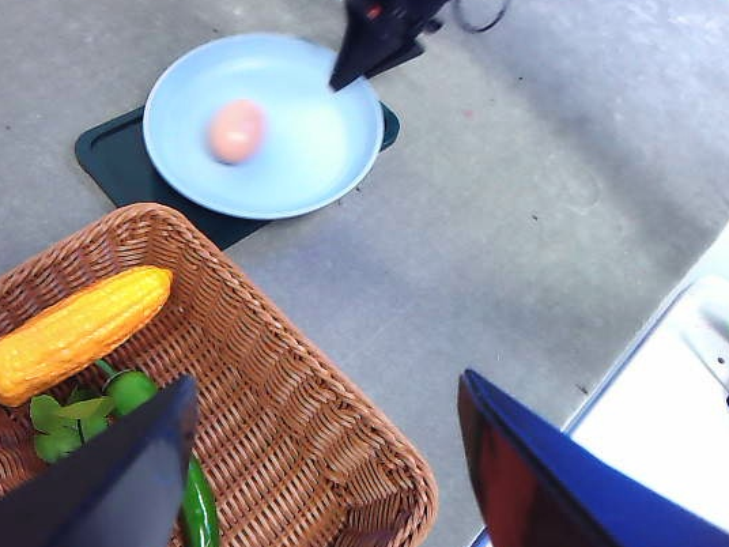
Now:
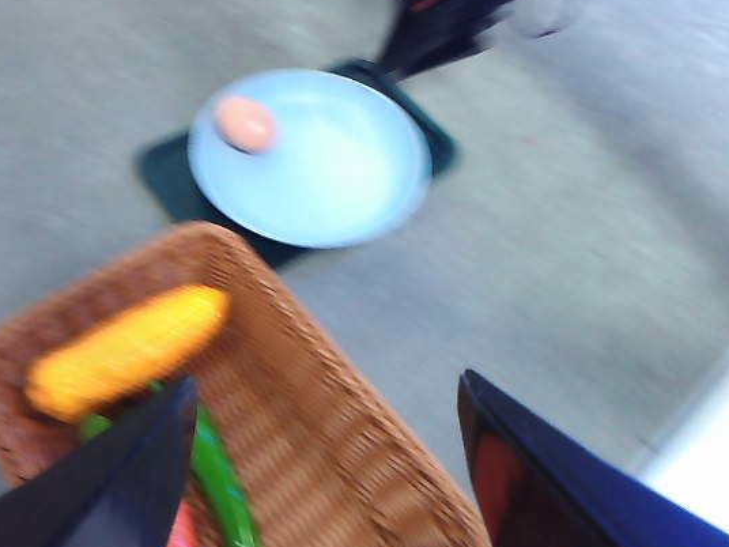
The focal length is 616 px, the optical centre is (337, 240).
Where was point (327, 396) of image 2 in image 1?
[276, 364]
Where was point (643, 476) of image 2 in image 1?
[582, 422]
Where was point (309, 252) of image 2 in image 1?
[257, 226]
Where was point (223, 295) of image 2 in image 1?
[170, 274]
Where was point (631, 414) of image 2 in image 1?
[569, 364]
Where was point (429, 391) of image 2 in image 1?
[377, 355]
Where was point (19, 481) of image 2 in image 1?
out of view
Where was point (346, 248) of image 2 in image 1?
[291, 220]
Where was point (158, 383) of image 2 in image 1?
[105, 362]
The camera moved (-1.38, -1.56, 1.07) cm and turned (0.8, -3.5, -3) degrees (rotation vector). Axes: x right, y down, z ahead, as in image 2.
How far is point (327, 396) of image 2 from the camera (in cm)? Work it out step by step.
Match in image 1: (276, 364)
Lens distortion: small
Without the rotation = (276, 364) rotated by (-0.8, 3.5, 3) degrees = (307, 370)
Disparity in y = 370 - 396 = -26 px
Pixels from centre = 370 - 240 = 130 px
Depth = (focal length * move down - pixels from centre * move ahead) / disparity = (616 * (-1.56) - 130 * 1.07) / (-26) = (-960.96 - 139.1) / (-26) = -1100.06 / (-26) = 42.3 cm
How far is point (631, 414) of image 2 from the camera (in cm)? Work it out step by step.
Match in image 1: (569, 364)
Lens distortion: small
Without the rotation = (569, 364) rotated by (-0.8, 3.5, 3) degrees = (607, 390)
Disparity in x = 607 - 631 = -24 px
Pixels from centre = 607 - 337 = 270 px
Depth = (focal length * move right - pixels from centre * move ahead) / disparity = (616 * (-1.38) - 270 * 1.07) / (-24) = (-850.08 - 288.9) / (-24) = -1138.98 / (-24) = 47.5 cm
